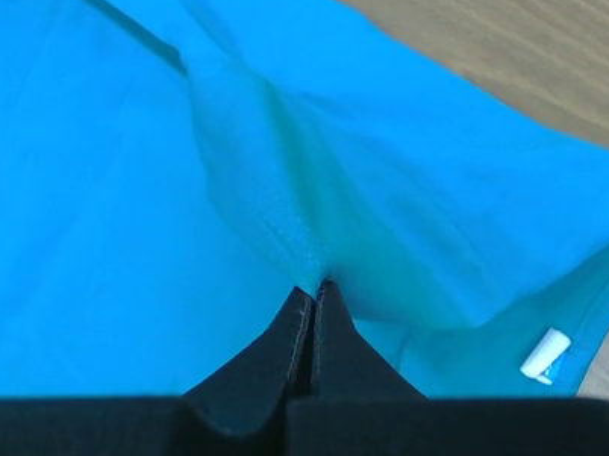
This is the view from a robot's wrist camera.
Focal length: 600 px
> Depth of pixel (396, 97) from the viewer (cm)? Answer in JSON.
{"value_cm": 31.1}
> Looking at this photo, what's the depth of pixel (40, 5) (cm)? Answer in JSON.
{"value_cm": 36.8}
> What's the distance to pixel (124, 11) from the camera position (cm)? Answer in JSON.
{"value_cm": 35.4}
> Pixel (229, 44) and pixel (593, 355): which of them is farther from the lens? Answer in JSON.
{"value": "pixel (229, 44)"}
> distance camera pixel (347, 50)
I need it in cm. Answer in JSON.
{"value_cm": 32.3}
> Is pixel (458, 179) less than 20cm from the camera? Answer in JSON.
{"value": false}
> What's the 3D distance pixel (593, 355) to pixel (458, 179) (cm)? Answer in JSON.
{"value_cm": 10.5}
> what is distance between pixel (40, 5) and pixel (229, 44)
I need it in cm. Answer in JSON.
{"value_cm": 12.9}
